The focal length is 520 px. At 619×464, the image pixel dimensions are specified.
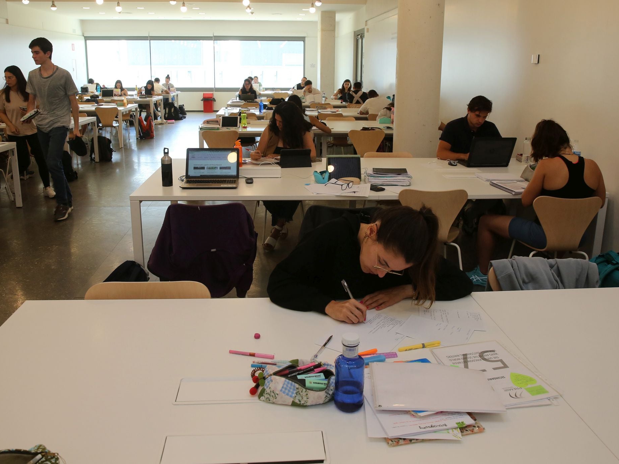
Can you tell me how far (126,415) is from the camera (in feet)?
4.13

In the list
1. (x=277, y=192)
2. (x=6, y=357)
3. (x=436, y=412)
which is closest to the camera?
(x=436, y=412)

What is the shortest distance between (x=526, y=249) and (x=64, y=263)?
12.5ft

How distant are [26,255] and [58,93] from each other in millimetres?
1689

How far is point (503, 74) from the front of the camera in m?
5.96

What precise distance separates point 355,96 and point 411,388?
10675 millimetres

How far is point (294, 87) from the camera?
55.2 feet

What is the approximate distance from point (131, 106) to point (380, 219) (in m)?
9.97

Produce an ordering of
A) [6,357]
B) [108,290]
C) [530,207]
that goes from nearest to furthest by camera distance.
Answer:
[6,357]
[108,290]
[530,207]

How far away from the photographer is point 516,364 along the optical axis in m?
1.49

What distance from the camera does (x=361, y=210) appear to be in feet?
6.95

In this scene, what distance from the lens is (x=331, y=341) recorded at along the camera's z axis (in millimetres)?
1613

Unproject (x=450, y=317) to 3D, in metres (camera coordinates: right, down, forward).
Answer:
(0.49, 0.29, 1.79)

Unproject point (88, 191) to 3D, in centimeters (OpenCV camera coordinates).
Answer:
(-276, -51, 649)

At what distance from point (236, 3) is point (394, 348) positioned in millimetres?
13888

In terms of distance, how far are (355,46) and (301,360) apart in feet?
49.8

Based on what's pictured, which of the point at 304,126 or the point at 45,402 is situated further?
the point at 304,126

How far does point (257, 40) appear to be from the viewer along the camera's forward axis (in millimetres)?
18761

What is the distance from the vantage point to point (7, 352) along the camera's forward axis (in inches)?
60.2

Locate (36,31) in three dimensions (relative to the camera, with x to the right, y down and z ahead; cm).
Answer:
(-762, -562, 1451)

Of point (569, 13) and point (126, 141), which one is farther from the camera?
point (126, 141)

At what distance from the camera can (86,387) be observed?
4.48 ft
